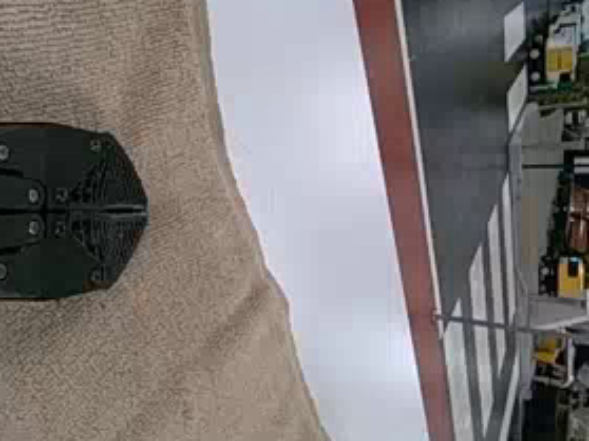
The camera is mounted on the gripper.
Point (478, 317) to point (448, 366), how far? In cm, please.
103.3cm
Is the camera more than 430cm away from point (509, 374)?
Yes
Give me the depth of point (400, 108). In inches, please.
101.2in
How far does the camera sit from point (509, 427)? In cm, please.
610.2cm
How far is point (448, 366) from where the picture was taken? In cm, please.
354.9cm
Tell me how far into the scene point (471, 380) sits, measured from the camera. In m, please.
4.234m
